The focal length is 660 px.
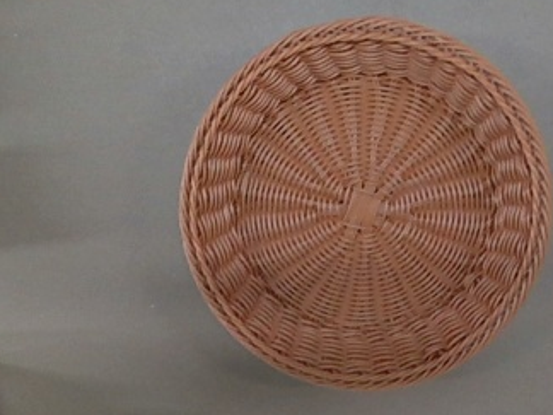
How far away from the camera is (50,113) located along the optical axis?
1.958 ft

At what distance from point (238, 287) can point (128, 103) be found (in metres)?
0.182

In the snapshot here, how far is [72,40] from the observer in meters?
0.588

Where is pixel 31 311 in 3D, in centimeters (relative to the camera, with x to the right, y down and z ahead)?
(-22.4, 9.7, 62.1)

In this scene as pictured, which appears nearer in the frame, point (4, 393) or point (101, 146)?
point (101, 146)

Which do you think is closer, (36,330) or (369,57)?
(369,57)

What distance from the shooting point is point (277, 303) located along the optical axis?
22.70 inches

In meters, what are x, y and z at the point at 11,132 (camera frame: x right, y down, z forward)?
(-0.227, -0.062, 0.603)

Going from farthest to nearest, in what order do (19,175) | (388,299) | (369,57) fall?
(19,175) → (388,299) → (369,57)

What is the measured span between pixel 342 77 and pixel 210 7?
123 mm

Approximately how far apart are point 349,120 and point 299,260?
125mm

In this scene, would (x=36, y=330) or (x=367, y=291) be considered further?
(x=36, y=330)

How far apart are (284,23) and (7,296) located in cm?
34.8

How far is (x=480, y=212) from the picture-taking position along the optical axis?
551 millimetres

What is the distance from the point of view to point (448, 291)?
0.558 m

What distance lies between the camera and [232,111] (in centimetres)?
53.1

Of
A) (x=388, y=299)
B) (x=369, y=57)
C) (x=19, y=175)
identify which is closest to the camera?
(x=369, y=57)

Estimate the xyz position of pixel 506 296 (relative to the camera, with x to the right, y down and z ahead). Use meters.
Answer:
(0.187, 0.072, 0.520)

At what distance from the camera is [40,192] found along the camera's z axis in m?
0.606

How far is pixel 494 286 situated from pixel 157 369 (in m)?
0.314

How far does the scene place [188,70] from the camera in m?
0.579

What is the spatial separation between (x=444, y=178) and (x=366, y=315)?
0.135 meters

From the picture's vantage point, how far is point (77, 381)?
0.624 meters
